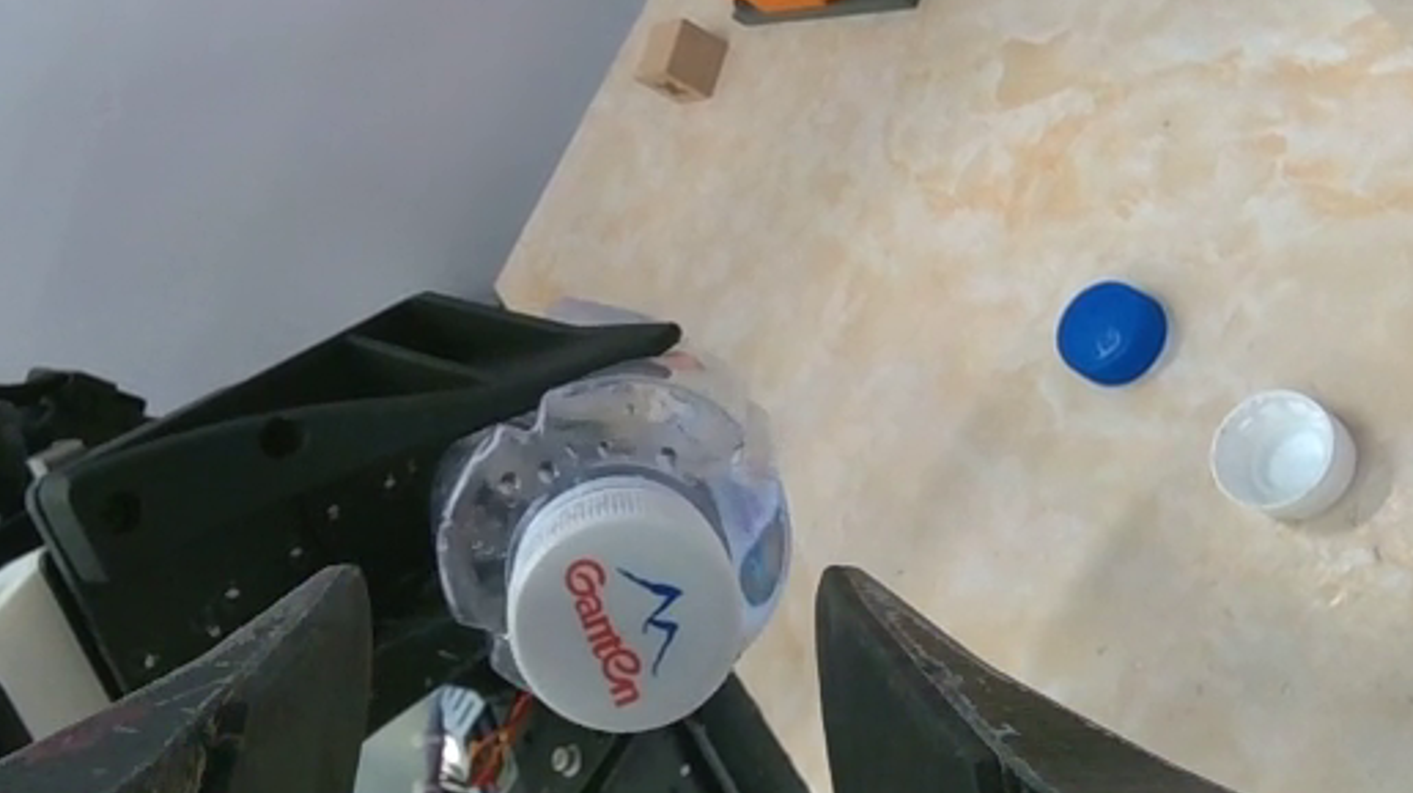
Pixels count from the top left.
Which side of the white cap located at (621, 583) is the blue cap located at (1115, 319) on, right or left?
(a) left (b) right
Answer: b
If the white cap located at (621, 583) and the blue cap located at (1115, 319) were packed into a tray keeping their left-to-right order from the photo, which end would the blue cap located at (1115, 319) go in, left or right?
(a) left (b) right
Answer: b
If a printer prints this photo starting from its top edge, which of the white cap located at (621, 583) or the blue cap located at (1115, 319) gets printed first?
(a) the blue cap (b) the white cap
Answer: a
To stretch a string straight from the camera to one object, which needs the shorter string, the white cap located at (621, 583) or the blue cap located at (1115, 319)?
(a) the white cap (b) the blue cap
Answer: a
